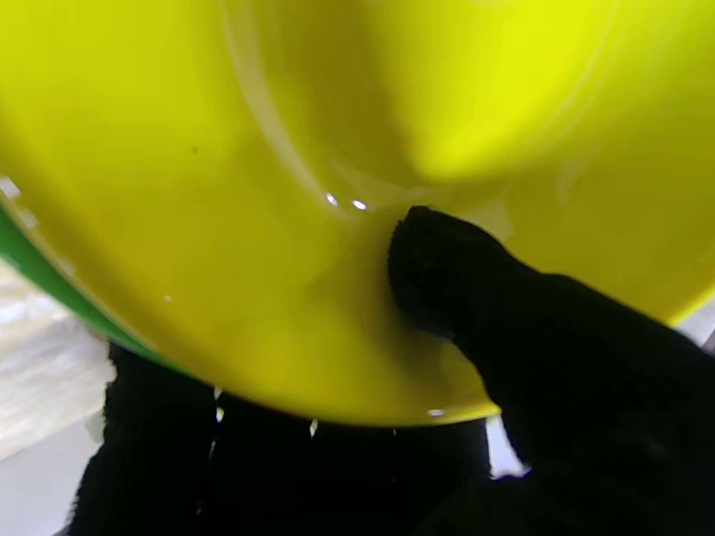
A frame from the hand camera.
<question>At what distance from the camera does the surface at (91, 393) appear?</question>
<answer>about 37.8 cm</answer>
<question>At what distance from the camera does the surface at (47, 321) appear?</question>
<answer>about 20.6 cm</answer>
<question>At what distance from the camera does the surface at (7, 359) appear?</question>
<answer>about 21.7 cm</answer>
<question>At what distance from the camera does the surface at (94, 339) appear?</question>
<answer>about 26.4 cm</answer>
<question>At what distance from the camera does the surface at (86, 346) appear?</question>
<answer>about 26.5 cm</answer>
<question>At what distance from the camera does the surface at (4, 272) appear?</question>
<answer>about 15.2 cm</answer>
